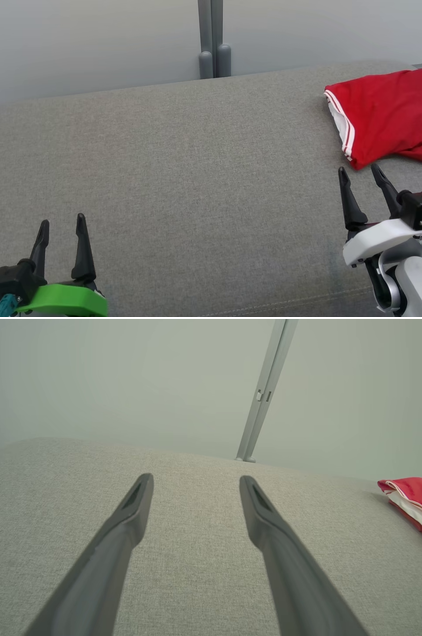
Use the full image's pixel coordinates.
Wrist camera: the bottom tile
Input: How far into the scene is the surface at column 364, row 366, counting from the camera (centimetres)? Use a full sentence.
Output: Measured from the camera, the surface at column 364, row 366 is 73.3 centimetres away.
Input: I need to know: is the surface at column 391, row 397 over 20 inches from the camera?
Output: Yes.
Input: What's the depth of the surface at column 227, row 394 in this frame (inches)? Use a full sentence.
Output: Looking through the camera, the surface at column 227, row 394 is about 28.4 inches away.
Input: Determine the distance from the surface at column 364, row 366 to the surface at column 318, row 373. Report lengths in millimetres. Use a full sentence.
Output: The Euclidean distance from the surface at column 364, row 366 to the surface at column 318, row 373 measures 158 millimetres.
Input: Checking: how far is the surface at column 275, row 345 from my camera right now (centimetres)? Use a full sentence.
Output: The estimated depth of the surface at column 275, row 345 from the camera is 66.3 centimetres.
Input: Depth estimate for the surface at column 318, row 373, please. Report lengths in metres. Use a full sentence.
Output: The surface at column 318, row 373 has a depth from the camera of 0.730 metres.
